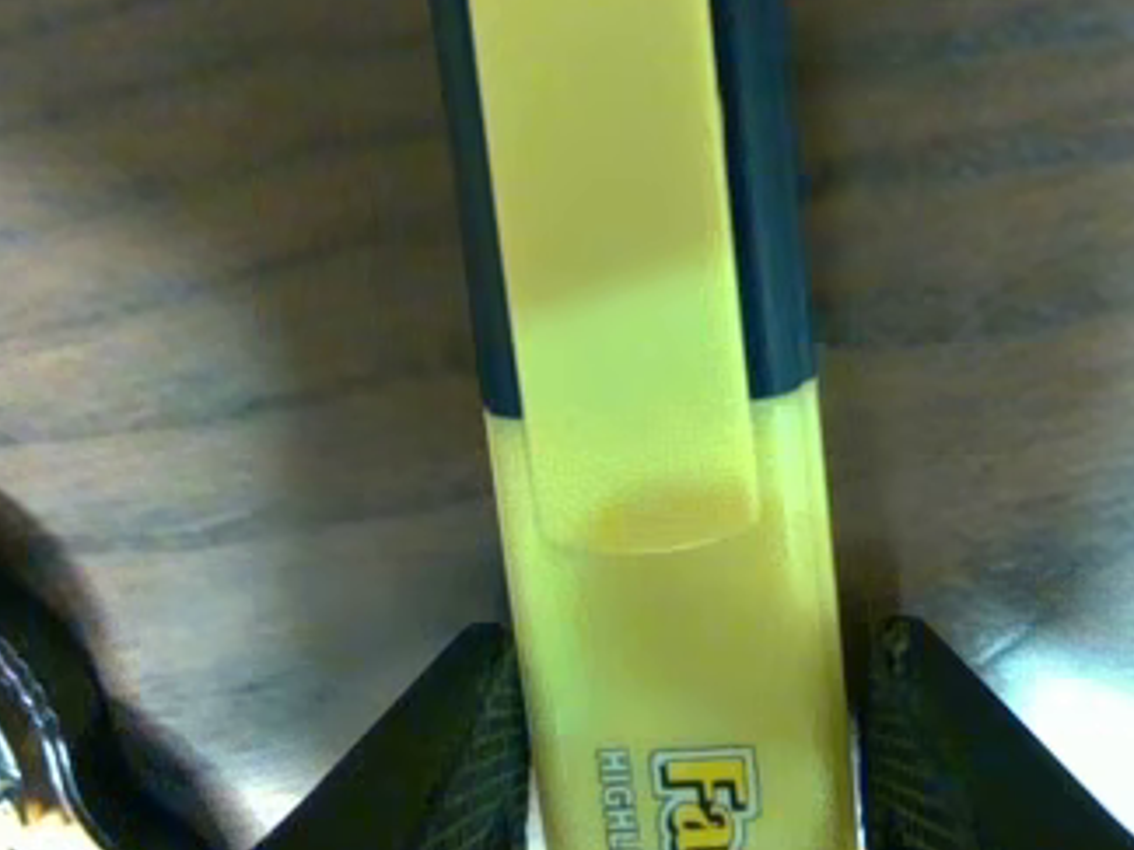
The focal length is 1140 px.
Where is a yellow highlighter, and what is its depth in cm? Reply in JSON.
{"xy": [610, 15], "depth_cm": 7.3}
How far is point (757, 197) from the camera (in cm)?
7.6
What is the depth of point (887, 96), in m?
0.088
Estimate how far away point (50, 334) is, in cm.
9.6
